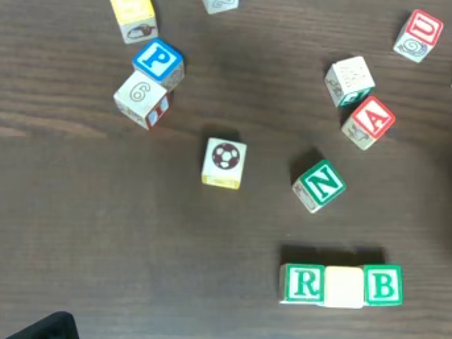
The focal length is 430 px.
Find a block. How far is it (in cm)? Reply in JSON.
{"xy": [224, 157], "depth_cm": 32.8}
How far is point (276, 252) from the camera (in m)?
0.348
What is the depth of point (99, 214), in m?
0.333
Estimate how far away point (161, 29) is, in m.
0.379
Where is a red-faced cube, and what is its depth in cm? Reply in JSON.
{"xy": [372, 119], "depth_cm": 35.7}
